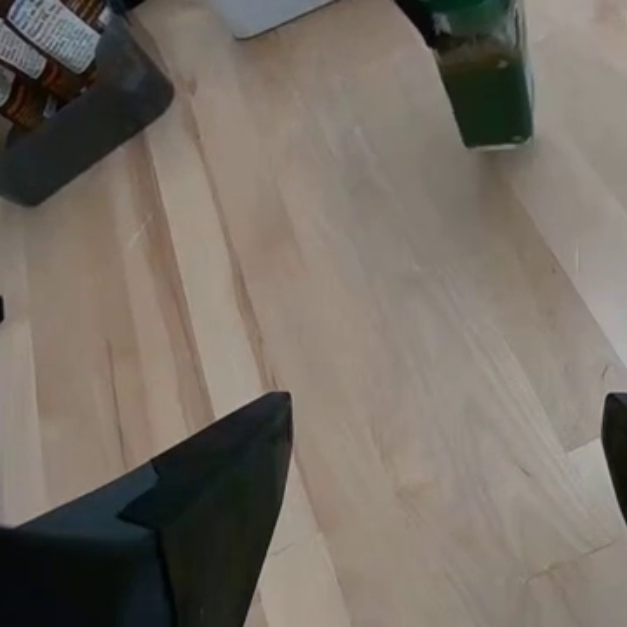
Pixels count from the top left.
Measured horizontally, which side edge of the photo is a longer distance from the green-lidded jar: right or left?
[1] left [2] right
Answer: [1]
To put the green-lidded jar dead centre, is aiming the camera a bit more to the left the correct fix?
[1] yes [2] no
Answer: [2]
